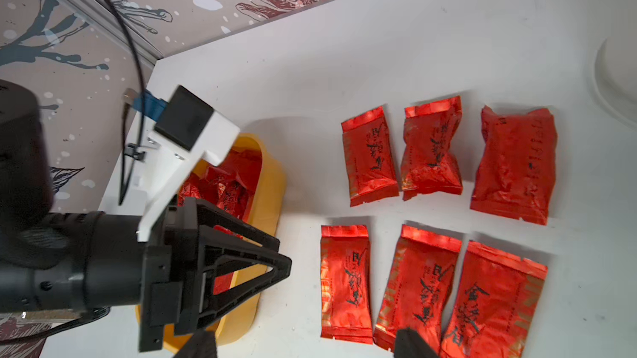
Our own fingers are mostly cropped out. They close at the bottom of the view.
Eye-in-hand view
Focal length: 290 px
[request] camera to the shallow mustard-yellow plastic storage box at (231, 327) distance pls
A) 30.0 cm
B) 57.5 cm
[reply] A
[request] Looking at the image, is the shallow mustard-yellow plastic storage box situated on the gripper's left or right?
A) left
B) right
[reply] A
